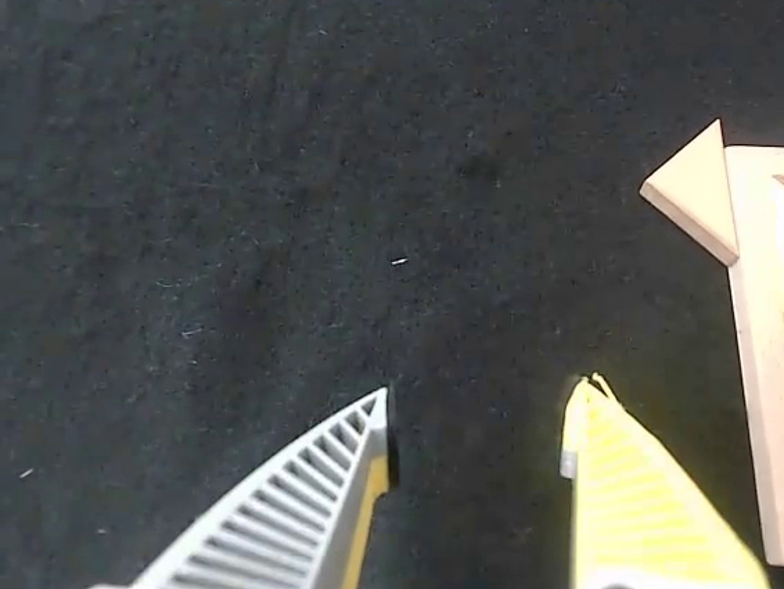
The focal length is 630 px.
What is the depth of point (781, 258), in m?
0.18
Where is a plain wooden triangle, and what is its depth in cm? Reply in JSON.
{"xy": [697, 191], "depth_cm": 19.0}
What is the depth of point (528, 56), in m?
0.21
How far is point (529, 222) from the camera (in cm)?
19.2
